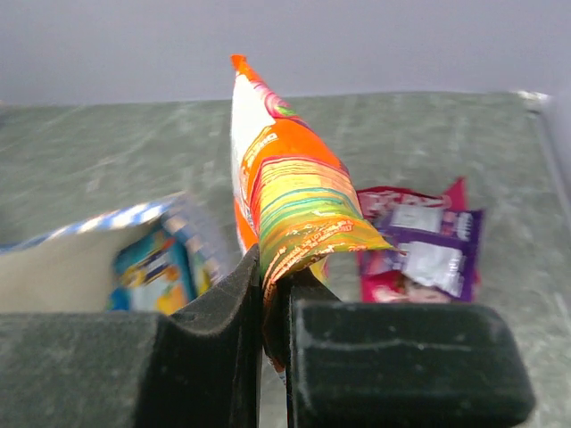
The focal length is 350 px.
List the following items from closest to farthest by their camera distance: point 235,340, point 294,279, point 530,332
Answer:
1. point 235,340
2. point 294,279
3. point 530,332

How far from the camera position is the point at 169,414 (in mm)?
44

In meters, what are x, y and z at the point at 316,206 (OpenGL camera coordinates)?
(0.007, 0.002, -0.107)

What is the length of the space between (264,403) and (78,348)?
511 mm

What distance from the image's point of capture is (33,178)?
2.256ft

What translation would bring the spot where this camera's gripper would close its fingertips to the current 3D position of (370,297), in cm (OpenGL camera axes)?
(11.1, -10.1, -33.2)

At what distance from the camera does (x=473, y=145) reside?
2.065ft

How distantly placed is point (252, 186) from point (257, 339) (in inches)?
2.15

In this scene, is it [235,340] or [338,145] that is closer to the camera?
[235,340]

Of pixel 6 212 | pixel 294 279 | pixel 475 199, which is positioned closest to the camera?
pixel 294 279

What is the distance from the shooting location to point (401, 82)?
0.68 m

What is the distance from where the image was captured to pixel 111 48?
64.6 centimetres

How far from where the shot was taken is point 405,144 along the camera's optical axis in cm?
64.3

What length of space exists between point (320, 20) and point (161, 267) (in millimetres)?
462

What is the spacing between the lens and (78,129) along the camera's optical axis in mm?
735

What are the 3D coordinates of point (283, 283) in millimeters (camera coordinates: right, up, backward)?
(-3, -20, -100)

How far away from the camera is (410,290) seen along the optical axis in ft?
1.52

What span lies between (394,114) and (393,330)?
0.70 m

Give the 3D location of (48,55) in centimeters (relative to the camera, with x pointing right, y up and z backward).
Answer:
(-46.9, 30.0, -66.8)

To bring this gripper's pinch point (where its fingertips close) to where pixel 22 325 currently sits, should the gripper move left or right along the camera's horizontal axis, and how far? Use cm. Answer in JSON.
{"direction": "left", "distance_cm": 2.2}

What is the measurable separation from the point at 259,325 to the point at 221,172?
0.56 m

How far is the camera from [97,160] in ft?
2.28

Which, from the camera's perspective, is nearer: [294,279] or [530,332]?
[294,279]

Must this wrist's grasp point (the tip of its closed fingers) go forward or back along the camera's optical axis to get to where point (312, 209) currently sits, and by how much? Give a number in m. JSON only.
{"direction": "back", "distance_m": 0.043}

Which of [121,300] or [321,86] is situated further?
[321,86]

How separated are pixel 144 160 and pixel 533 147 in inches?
28.43

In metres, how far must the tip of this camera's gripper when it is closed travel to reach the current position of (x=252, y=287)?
0.05
